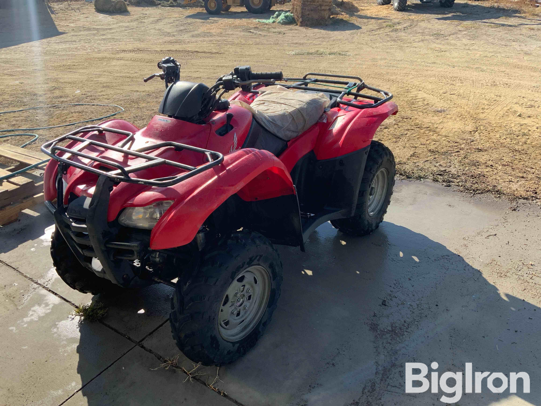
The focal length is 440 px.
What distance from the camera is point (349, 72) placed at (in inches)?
396

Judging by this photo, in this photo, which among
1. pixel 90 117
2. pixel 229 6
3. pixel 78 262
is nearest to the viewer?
pixel 78 262

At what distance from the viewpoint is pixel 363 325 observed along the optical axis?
3.11m

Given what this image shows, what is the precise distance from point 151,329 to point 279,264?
40.8 inches

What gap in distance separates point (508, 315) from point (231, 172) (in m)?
2.31

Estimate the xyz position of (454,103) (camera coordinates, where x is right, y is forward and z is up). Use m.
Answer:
(3.26, 7.79, 1.76)

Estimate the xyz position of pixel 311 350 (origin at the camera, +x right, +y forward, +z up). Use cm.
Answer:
(27, 291, -97)

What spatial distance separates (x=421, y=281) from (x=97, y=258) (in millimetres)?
2494

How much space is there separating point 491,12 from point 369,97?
54.0ft

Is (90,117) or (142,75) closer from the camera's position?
(90,117)

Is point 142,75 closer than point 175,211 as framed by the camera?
No

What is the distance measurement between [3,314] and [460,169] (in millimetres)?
4987

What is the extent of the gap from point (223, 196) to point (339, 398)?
1.36 meters

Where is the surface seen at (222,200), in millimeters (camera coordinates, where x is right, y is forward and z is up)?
(-255, 2322, 12)

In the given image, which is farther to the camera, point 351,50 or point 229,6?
point 229,6

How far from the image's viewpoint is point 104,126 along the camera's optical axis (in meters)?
3.15

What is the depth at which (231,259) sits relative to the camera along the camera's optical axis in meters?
2.51

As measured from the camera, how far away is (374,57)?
37.9 feet

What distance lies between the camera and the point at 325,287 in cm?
353

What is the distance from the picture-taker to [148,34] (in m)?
15.9

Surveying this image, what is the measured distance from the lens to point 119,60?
12.2m

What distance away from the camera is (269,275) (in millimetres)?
2896

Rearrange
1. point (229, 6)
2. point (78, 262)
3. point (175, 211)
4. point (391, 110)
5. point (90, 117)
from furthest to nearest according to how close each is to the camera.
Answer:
point (229, 6) → point (90, 117) → point (391, 110) → point (78, 262) → point (175, 211)
